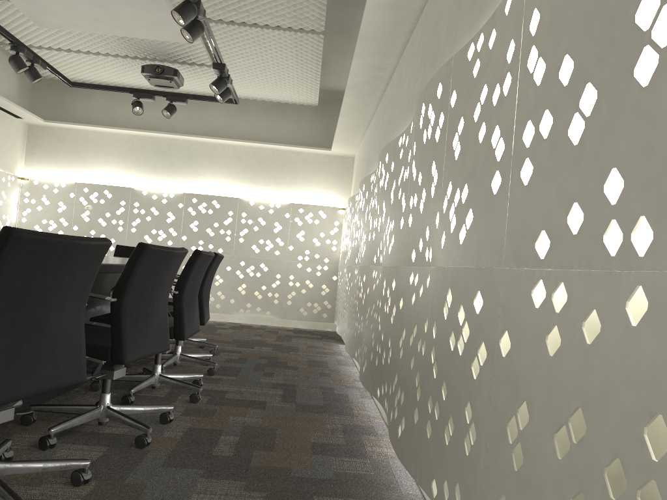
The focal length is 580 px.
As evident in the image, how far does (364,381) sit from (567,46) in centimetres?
240

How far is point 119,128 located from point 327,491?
5.45 m

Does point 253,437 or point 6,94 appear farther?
point 6,94

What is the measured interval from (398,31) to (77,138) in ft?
15.5

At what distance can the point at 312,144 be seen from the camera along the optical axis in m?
6.67

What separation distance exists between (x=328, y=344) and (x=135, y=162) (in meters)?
3.10

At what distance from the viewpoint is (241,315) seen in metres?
6.58

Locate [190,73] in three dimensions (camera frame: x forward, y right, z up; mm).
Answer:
(5634, -1395, 1725)

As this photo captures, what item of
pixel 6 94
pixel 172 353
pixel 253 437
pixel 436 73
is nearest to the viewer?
pixel 436 73

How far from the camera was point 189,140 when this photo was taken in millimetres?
6565

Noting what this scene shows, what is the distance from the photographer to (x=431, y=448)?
1627 mm

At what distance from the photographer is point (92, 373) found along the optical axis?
7.21ft

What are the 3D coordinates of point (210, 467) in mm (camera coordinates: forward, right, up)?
(2001, -425, -753)

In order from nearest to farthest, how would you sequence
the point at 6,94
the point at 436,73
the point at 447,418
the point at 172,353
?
the point at 447,418
the point at 436,73
the point at 172,353
the point at 6,94

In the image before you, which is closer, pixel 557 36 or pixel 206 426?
pixel 557 36

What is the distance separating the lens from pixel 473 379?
1.27 metres

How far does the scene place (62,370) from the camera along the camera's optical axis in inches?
65.2

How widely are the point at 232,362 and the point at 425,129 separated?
8.41 feet

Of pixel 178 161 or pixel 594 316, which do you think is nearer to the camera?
pixel 594 316

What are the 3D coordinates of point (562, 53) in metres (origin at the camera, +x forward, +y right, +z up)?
(0.96, 0.38, 0.33)

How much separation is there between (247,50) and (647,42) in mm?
4551

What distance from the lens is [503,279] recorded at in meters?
1.15

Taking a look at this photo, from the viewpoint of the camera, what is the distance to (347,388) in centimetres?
351
